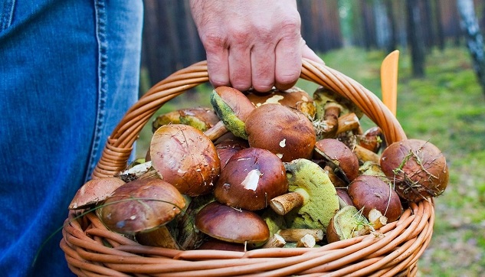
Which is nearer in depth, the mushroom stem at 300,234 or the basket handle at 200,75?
the mushroom stem
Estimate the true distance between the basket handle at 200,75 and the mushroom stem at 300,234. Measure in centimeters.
20.8 centimeters
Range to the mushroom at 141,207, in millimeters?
528 millimeters
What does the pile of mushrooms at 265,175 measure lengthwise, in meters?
0.340 meters
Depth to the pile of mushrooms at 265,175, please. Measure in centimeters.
60.3 centimeters
